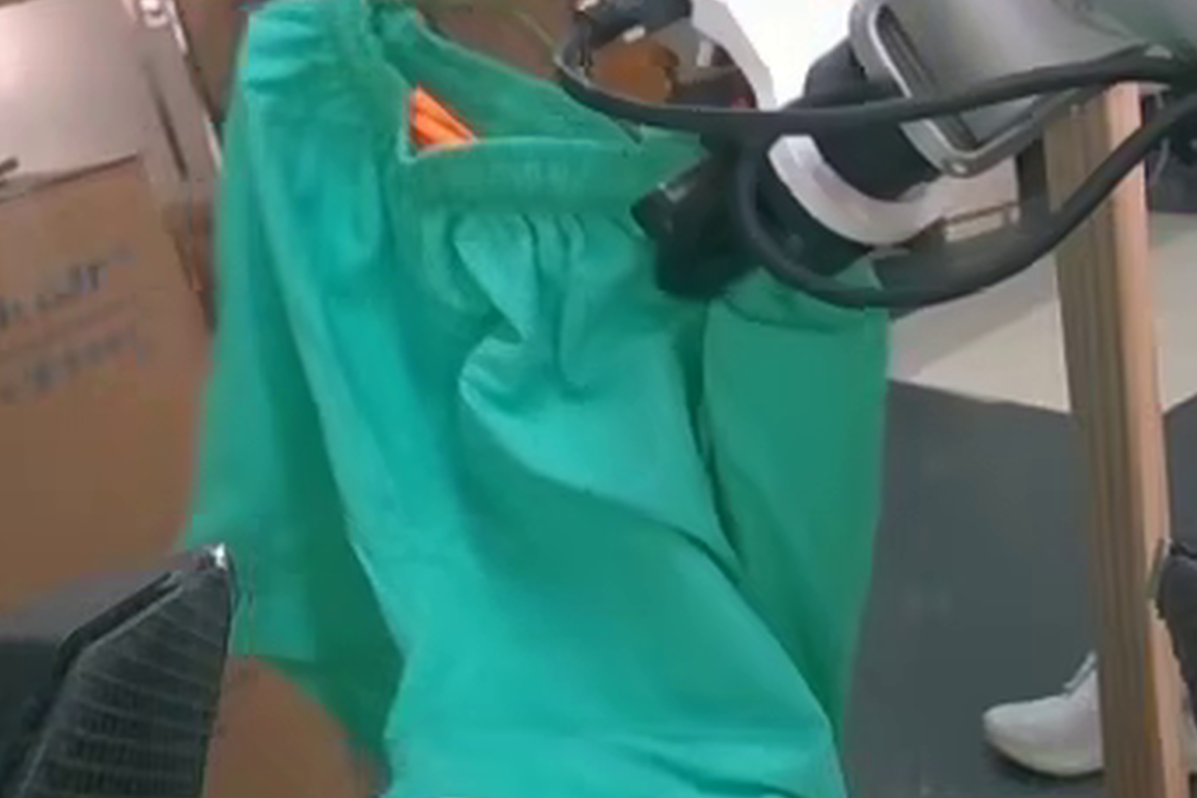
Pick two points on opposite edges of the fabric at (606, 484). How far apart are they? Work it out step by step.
Actual span: about 23.3 cm
Edges: (205, 446), (874, 510)
Apparent span = sqrt((874 - 205)^2 + (510 - 446)^2) = 672 px
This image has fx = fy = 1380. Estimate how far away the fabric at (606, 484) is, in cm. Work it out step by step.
Distance from the camera = focal length * actual span / apparent span = 1380 * 23.3 / 672 = 47.8 cm
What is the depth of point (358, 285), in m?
0.450
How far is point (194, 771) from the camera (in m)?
0.093
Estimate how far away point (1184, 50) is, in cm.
29.4
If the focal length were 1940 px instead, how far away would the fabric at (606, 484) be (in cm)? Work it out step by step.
Distance from the camera = focal length * actual span / apparent span = 1940 * 23.3 / 672 = 67.3 cm
